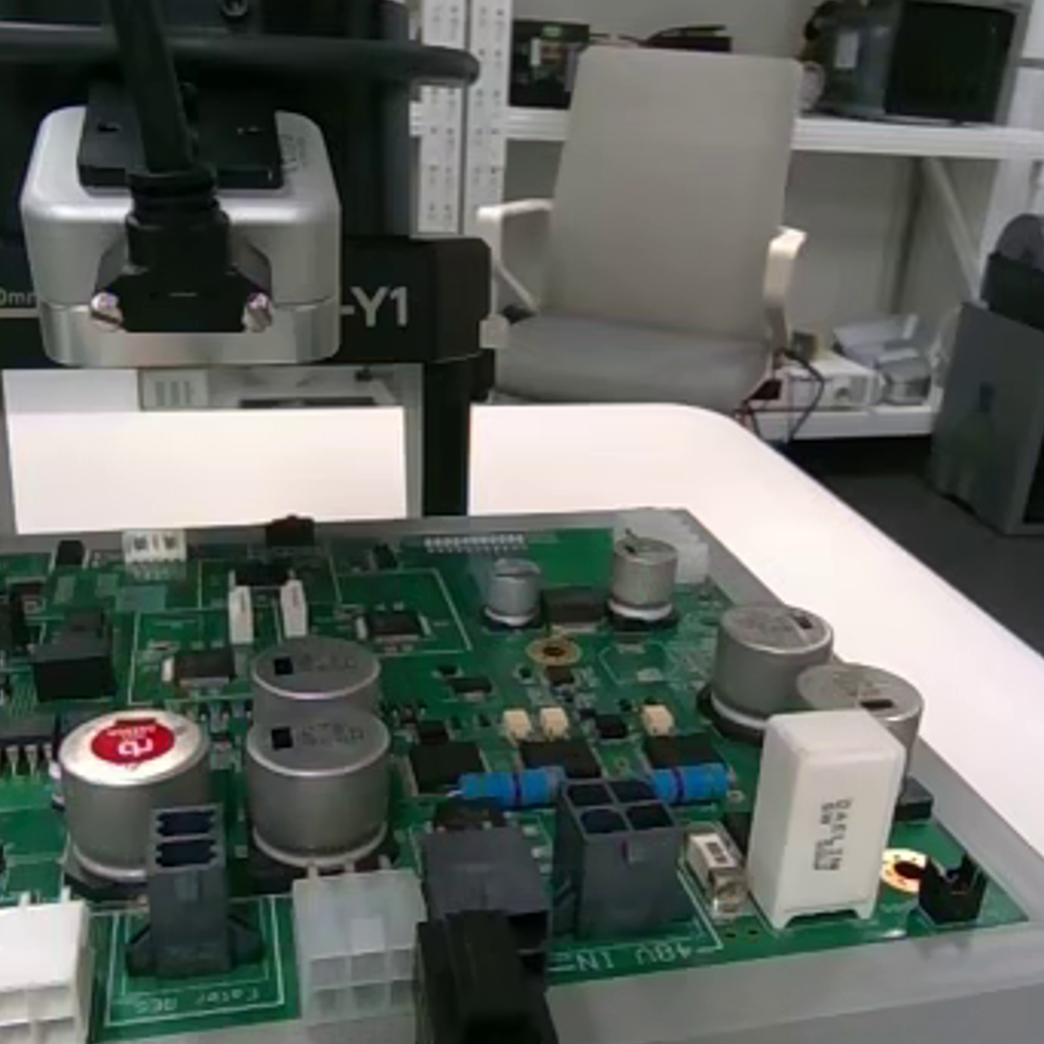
In a list sorted by increasing x-coordinate, would an object exactly at the image centre come after or before the white block at x=822, y=816?

before

Want the white block at x=822, y=816 farther from the image centre? Push it from which side, left or right?

left

